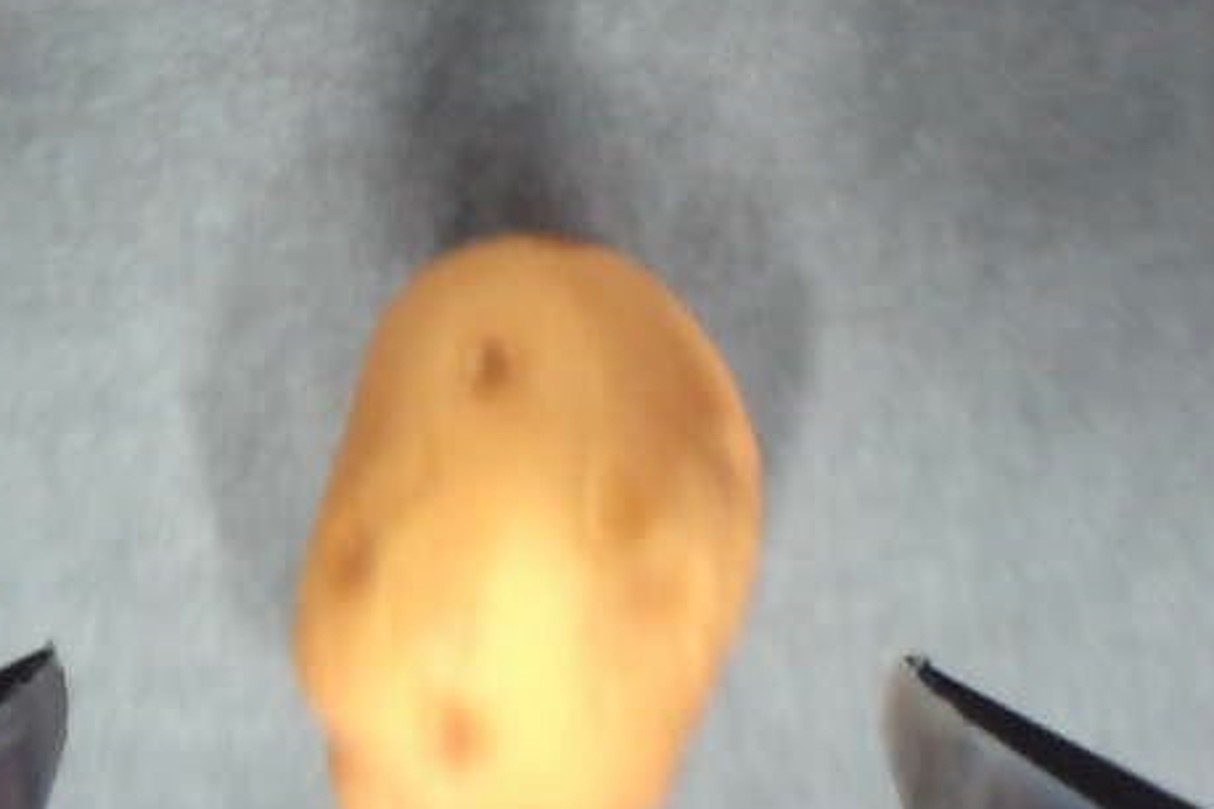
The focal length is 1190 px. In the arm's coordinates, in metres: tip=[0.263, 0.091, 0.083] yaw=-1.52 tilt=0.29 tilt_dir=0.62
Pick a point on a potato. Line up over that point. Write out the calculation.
Potato: pixel (532, 559)
Where the gripper would land: (524, 621)
Gap right in the picture ≈ 0.000 m
Gap up in the picture ≈ 0.009 m
Picture right, in the arm's axes = (cos(yaw), sin(yaw)) = (cos(-1.52), sin(-1.52)) = (0.051, -0.999)
Picture up, in the arm's axes = (-sin(yaw), cos(yaw)) = (0.999, 0.051)
Move = gap right · picture right + gap up · picture up = 0.000 · (0.051, -0.999) + 0.009 · (0.999, 0.051) = (0.009, 0.000) m
Target = tip + move = (0.263, 0.091) + (0.009, 0.000) = (0.272, 0.091) m
Distance to move = √(0.009² + 0.000²) = 0.009 m
Lined up already (within 0.02 m)? 0.009 < 0.02, so yes
